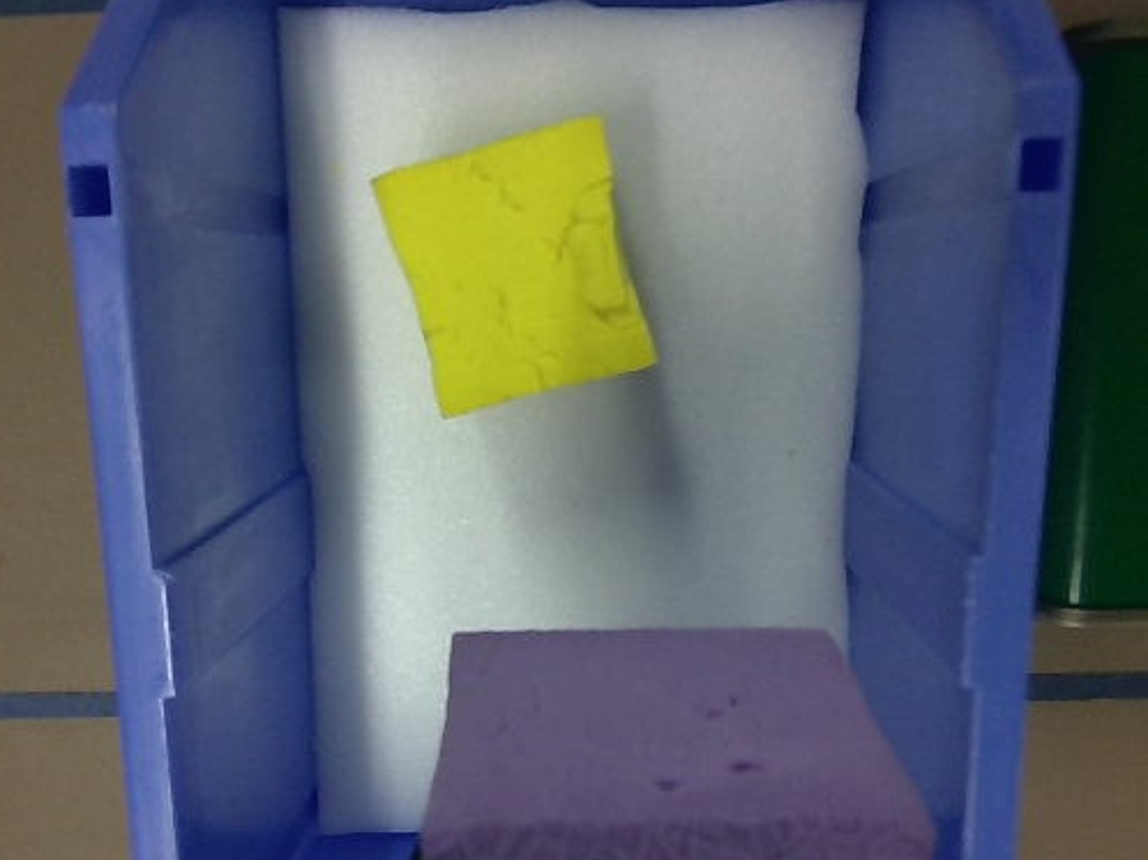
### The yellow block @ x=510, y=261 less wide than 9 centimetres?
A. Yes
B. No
A.

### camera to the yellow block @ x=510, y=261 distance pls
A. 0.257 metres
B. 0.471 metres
A.

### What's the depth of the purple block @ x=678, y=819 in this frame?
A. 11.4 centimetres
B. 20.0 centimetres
A.

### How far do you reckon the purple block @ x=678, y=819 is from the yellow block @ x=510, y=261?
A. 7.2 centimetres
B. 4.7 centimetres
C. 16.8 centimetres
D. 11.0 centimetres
C.

